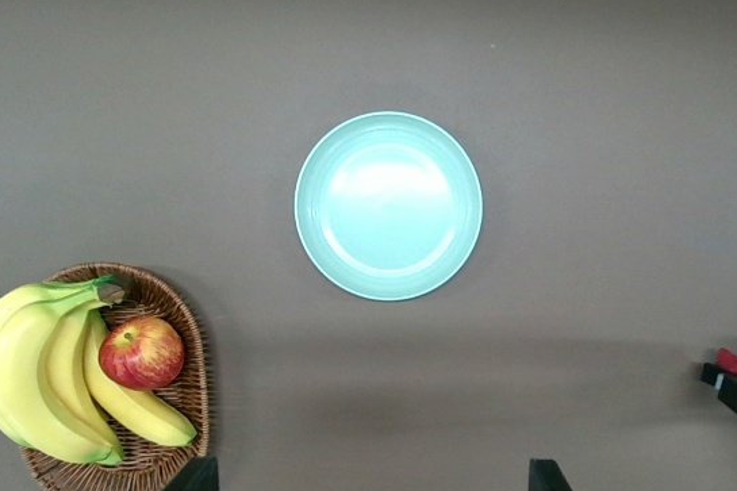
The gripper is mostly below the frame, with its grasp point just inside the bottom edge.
To bring the tool in line with the red apple at (141, 355), nudge it left.
The approach-axis offset between the TCP and the red apple at (141, 355) is 13.7 inches.
As shown by the wrist cam, the gripper reaches the pale mint plate at (387, 185) in aim by moving up.
